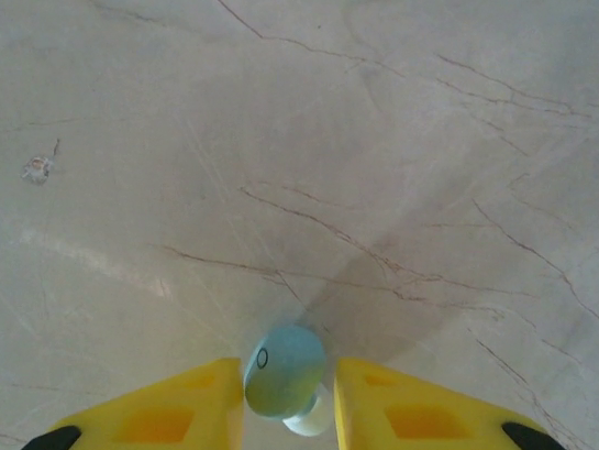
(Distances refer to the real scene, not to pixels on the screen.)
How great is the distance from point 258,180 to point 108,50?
0.040 meters

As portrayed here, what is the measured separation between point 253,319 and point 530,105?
76 mm

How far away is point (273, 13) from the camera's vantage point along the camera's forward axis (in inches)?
3.33

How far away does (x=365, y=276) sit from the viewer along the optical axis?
0.324ft

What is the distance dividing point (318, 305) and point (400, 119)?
0.147 feet

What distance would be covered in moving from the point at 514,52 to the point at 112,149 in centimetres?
8.6

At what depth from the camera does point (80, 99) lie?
0.285 ft

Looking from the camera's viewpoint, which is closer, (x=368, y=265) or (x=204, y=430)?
(x=204, y=430)

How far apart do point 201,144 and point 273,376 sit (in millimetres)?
50

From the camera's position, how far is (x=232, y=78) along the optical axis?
0.087 m

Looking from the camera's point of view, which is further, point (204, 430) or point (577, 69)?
point (577, 69)

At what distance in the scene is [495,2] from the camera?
0.282 feet

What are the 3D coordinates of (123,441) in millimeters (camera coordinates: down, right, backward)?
(30, -25, -60)

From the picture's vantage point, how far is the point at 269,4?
0.276 feet

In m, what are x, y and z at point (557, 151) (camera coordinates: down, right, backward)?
(-0.016, 0.055, -0.094)

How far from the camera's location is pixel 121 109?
0.088 m

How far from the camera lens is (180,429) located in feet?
0.233

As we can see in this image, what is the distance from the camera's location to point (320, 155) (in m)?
0.092

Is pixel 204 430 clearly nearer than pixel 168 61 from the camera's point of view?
Yes

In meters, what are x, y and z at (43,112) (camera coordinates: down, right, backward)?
(-0.023, -0.054, -0.087)

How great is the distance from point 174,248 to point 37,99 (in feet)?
0.138
